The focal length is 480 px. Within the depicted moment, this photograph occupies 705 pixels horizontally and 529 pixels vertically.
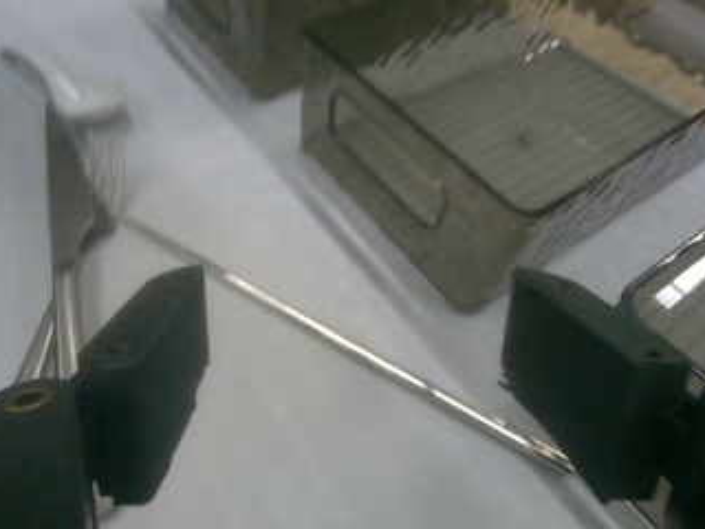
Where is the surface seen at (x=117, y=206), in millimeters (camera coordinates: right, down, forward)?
(-129, -32, 253)

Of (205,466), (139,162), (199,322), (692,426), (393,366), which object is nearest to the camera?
(692,426)

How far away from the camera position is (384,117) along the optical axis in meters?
0.213

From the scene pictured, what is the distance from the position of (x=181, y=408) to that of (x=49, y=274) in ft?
0.622

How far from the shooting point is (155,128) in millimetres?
293

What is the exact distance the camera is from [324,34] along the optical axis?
0.251m

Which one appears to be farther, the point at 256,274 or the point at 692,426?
the point at 256,274

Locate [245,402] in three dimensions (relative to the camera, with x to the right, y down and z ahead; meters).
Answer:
(-0.046, 0.059, 0.203)

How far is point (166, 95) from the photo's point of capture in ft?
1.026

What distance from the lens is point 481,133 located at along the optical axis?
322mm

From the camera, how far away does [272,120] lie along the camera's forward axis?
31.0 centimetres

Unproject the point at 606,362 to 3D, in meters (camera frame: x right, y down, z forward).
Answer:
(0.039, 0.015, 0.076)

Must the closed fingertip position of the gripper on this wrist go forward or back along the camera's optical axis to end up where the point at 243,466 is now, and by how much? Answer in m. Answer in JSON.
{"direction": "forward", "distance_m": 0.075}

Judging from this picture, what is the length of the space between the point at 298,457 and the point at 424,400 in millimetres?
60

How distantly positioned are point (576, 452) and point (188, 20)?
0.377 meters

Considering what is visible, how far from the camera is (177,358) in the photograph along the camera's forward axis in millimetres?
79

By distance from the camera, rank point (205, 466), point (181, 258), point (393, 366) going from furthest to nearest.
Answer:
point (181, 258), point (393, 366), point (205, 466)

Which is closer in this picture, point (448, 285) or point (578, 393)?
point (578, 393)

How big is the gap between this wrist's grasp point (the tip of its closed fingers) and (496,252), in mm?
108

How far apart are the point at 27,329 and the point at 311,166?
0.572 ft

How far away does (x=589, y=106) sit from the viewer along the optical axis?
13.90 inches

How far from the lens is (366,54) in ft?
0.926

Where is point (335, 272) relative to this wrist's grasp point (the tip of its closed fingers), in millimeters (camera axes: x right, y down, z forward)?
(-8, -5, 135)

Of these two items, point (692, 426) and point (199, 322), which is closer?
point (692, 426)

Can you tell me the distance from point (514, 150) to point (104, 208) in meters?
0.250

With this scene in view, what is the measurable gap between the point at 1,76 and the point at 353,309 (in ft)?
0.961

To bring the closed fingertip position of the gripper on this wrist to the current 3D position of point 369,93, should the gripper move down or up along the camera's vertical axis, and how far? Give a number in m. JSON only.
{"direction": "up", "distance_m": 0.085}
